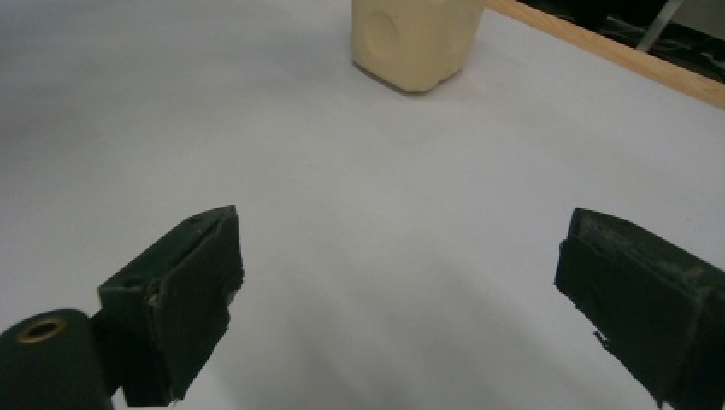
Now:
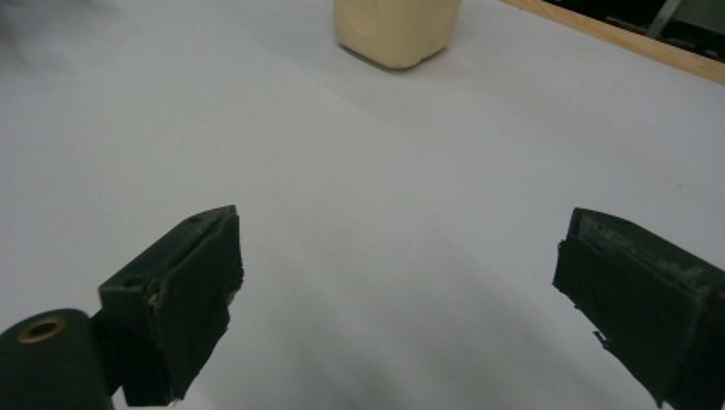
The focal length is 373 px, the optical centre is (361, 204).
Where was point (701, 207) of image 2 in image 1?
[709, 242]
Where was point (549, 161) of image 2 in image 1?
[564, 193]
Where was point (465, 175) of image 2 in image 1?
[484, 207]
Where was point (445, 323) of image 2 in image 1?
[470, 362]
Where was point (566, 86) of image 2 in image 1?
[578, 112]
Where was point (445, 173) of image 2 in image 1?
[464, 205]
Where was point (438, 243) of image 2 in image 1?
[460, 279]
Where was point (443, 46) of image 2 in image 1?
[459, 69]
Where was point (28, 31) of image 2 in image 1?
[42, 44]
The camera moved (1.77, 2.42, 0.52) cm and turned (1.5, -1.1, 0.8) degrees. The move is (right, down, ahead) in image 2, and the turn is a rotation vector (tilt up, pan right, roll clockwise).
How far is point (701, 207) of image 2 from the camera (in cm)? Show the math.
Same point in image 1: (709, 242)
Lens distortion: small
With the camera's turn undone = (709, 242) rotated by (-1.5, 1.1, -0.8) degrees = (724, 248)
Parallax in y = 248 − 207 = 41 px
Pixels from centre = 248 − 204 = 44 px
Depth = (focal length × move down − pixels from centre × move ahead) ÷ parallax = (373 × 2.42 − 44 × 0.52) ÷ 41 = (902.66 − 22.88) ÷ 41 = 879.78 ÷ 41 = 21.5 cm
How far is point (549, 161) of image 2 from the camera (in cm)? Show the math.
Same point in image 1: (564, 193)
Lens distortion: small
With the camera's turn undone = (564, 193) rotated by (-1.5, 1.1, -0.8) degrees = (573, 200)
Parallax in y = 200 − 161 = 39 px
Pixels from centre = 200 − 204 = -4 px
Depth = (focal length × move down − pixels from centre × move ahead) ÷ parallax = (373 × 2.42 − (-4) × 0.52) ÷ 39 = (902.66 − (-2.08)) ÷ 39 = 904.74 ÷ 39 = 23.2 cm
